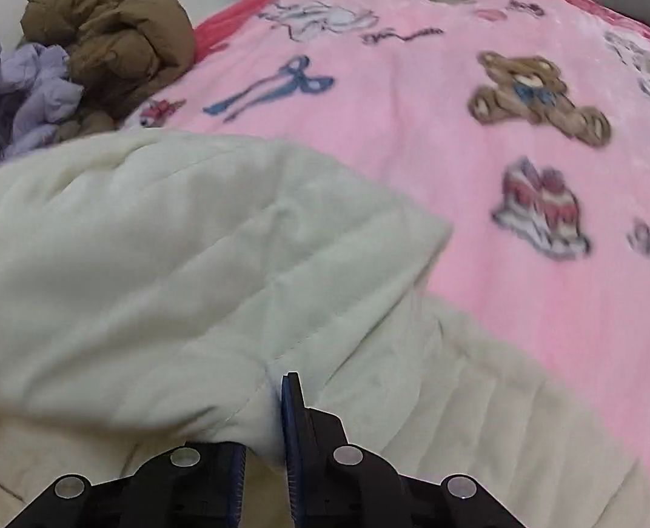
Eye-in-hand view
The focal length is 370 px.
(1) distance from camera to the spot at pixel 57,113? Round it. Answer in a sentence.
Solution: That's 17 in.
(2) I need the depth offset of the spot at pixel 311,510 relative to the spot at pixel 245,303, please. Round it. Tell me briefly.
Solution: Just about -3 in.
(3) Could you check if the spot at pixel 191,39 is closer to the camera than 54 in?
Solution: yep
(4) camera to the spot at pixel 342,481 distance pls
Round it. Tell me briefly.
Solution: 3 in from the camera.
